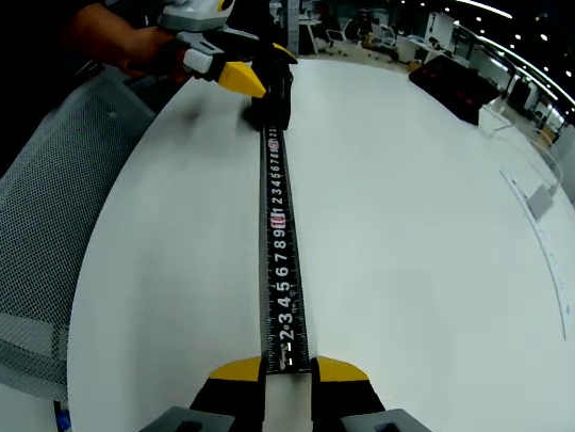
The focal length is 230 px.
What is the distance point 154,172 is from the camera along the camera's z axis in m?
0.22

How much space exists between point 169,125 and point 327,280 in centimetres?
30.8

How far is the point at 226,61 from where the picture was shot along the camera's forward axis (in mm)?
173

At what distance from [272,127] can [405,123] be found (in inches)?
7.96

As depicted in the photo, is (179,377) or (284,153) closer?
(179,377)

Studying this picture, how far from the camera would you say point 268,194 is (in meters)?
0.17

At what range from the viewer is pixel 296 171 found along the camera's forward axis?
0.701 ft

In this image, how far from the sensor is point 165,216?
185 mm

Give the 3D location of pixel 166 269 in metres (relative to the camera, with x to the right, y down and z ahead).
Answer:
(-0.094, 0.039, 0.154)

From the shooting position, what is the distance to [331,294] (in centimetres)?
14.4

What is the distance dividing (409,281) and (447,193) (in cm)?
12.9

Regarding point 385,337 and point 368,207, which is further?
point 368,207

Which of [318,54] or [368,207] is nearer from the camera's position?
[368,207]

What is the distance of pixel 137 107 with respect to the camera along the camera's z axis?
0.969 ft

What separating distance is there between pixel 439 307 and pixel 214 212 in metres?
0.20

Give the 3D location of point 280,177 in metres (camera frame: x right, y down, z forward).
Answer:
(-0.006, -0.033, 0.190)

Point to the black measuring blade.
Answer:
(278,242)

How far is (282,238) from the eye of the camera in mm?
143
